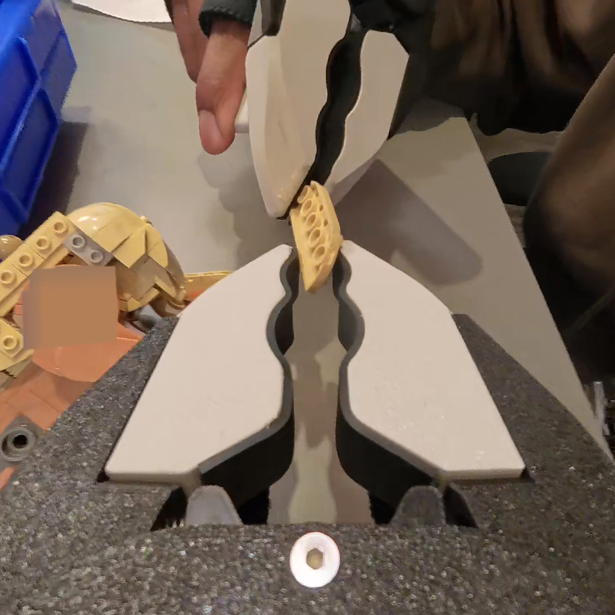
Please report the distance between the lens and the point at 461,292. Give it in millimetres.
About 246 mm
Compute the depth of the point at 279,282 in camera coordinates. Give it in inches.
About 4.2 in
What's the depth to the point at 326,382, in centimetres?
About 20.7 cm
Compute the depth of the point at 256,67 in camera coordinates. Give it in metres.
About 0.130 m
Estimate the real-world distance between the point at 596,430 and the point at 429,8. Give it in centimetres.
About 21.8 cm
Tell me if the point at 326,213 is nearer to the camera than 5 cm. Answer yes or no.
No
